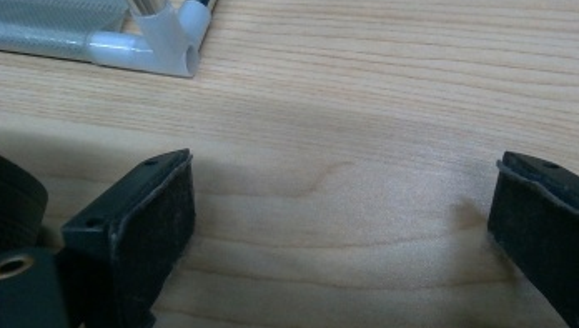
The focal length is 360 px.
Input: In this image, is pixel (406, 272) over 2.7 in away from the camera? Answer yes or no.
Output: yes
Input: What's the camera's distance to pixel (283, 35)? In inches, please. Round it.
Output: 5 in
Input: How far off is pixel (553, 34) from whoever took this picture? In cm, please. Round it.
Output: 13 cm
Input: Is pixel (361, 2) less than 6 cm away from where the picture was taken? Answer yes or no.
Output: no
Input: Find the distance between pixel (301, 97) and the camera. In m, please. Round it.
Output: 0.12 m
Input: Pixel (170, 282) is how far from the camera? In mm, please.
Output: 98 mm
